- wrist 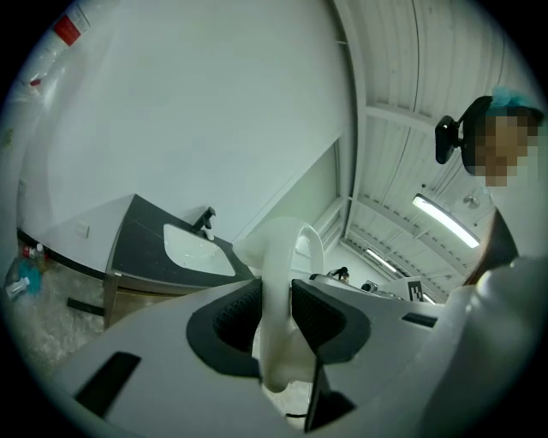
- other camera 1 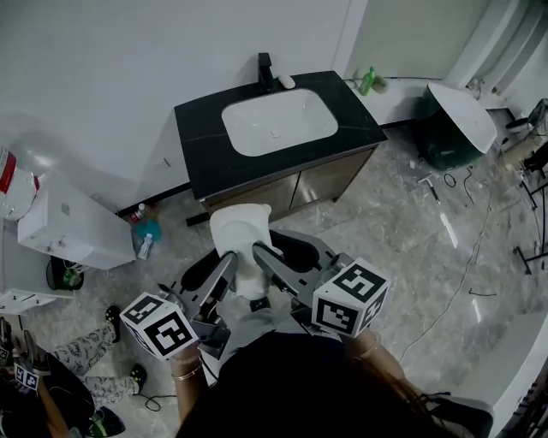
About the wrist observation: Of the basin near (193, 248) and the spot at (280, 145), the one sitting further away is the spot at (280, 145).
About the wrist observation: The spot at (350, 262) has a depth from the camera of 3996 mm.
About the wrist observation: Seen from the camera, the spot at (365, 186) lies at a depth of 2124 mm.
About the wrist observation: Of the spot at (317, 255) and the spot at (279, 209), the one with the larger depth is the spot at (279, 209).
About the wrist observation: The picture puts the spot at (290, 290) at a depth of 96 mm.
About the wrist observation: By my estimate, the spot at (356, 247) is 3976 mm from the camera.
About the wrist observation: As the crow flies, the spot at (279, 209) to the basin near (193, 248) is 1007 mm.
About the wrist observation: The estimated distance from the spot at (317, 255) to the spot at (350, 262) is 4844 mm.
